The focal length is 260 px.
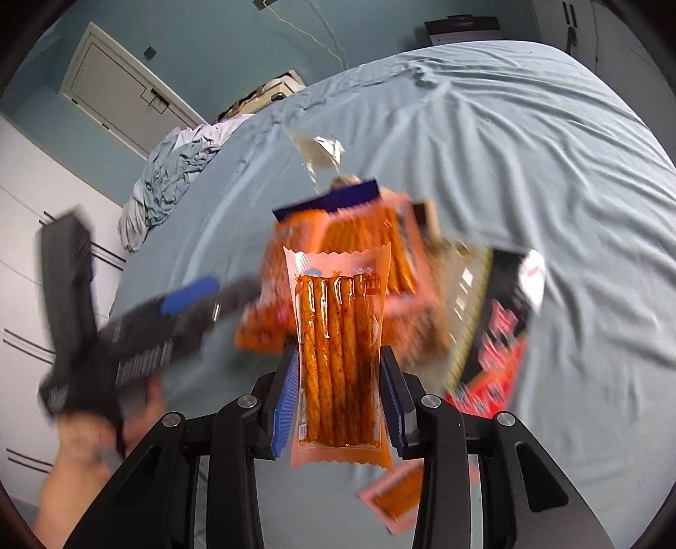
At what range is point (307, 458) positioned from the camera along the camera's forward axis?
4.29 inches

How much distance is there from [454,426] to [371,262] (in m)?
0.083

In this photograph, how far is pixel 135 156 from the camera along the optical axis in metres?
1.525

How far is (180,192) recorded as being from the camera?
72.4cm

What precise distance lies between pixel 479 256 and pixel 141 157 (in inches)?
100.34

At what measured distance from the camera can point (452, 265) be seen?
16.6 cm

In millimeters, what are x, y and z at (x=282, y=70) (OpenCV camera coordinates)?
(-326, -1276, 1141)

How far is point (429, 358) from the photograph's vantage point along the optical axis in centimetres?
15.4

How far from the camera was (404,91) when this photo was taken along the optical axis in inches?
15.94

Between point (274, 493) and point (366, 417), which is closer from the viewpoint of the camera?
point (366, 417)

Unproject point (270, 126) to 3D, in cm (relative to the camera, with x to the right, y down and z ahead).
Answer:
(-18.5, -43.4, 60.5)

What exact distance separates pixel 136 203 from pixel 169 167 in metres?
0.191

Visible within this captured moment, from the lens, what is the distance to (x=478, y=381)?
0.137 m

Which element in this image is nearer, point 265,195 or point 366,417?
point 366,417

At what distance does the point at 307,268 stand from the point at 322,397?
0.063m

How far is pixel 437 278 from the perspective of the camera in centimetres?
16.7

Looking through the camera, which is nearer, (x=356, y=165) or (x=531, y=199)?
(x=531, y=199)

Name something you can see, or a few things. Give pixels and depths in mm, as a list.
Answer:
- orange packet (397, 498): 175 mm
